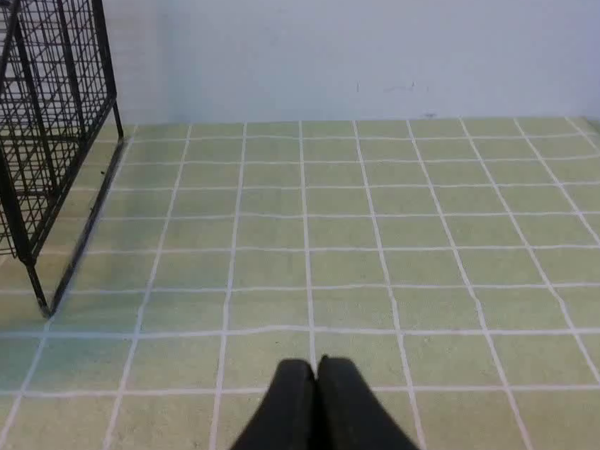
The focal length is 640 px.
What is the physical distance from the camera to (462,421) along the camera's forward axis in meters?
0.311

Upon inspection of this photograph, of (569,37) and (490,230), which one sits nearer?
(490,230)

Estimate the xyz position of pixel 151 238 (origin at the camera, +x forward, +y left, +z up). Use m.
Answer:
(0.441, 0.102, -0.009)

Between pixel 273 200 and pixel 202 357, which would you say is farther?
pixel 273 200

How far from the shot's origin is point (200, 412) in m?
0.315

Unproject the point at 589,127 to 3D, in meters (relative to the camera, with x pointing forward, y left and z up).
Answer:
(0.595, -0.265, 0.089)

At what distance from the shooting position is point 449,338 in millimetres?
359

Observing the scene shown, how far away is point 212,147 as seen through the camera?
0.556 meters

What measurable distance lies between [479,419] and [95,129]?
1.129 ft

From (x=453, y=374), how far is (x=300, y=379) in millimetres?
253

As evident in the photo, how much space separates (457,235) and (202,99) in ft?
0.884

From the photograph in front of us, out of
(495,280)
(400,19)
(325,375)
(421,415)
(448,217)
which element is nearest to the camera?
(325,375)

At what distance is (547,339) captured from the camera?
1.180 feet

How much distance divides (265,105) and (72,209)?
20.6cm

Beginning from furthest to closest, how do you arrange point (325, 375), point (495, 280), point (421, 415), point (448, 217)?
1. point (448, 217)
2. point (495, 280)
3. point (421, 415)
4. point (325, 375)

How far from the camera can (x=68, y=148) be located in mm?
460

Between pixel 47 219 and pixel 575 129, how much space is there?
46.0cm

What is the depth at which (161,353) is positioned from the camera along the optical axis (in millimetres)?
349

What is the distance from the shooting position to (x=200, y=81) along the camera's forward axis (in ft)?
1.888

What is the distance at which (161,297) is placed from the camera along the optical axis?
15.31 inches

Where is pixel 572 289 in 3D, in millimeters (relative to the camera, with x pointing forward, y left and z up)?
(398, -167, -40)

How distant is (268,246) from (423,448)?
0.181m
